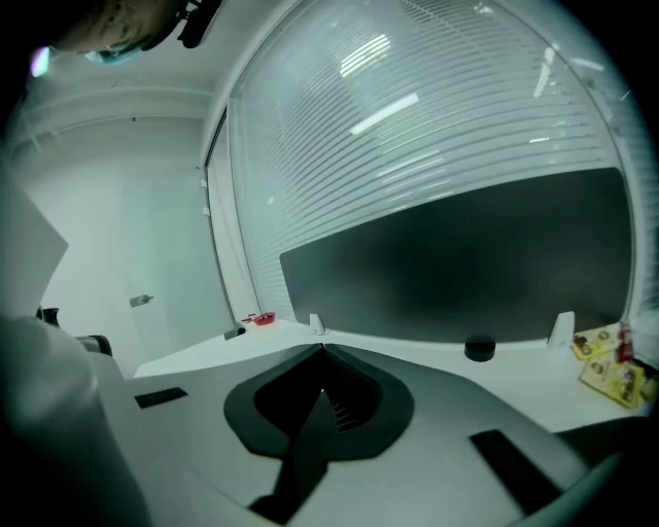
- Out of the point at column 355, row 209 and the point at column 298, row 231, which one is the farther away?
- The point at column 298, row 231, I'd say.
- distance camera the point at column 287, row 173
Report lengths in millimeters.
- 447 mm, roughly.
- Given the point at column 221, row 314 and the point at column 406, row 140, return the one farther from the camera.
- The point at column 221, row 314 is the more distant one.
